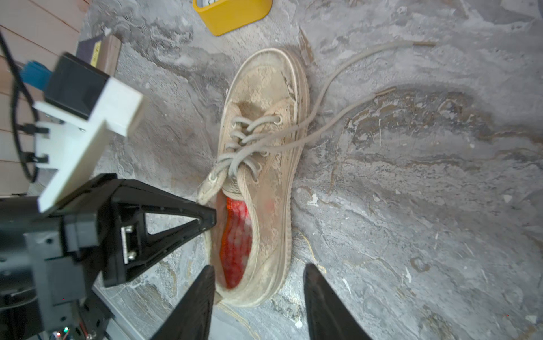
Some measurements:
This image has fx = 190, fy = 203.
Is the gap between the gripper fingertips and the shoe at pixel (x=247, y=183) at most 3 cm, measured in a straight line? (Y/N)
N
Would a straight-line move of 7 cm from the gripper's fingertips be enough to reach the shoelace at pixel (x=229, y=159)? (Y/N)
N
Name the horizontal side of the red-orange patterned insole at pixel (x=236, y=241), as seen in the picture, where the gripper is.
right
Starting at the shoelace at pixel (x=229, y=159) in the picture, would you move down or up to reach the red-orange patterned insole at pixel (x=236, y=241)?
down
would the gripper's fingertips end up beyond the red-orange patterned insole at pixel (x=236, y=241) after going 5.5 cm forward? (Y/N)
N
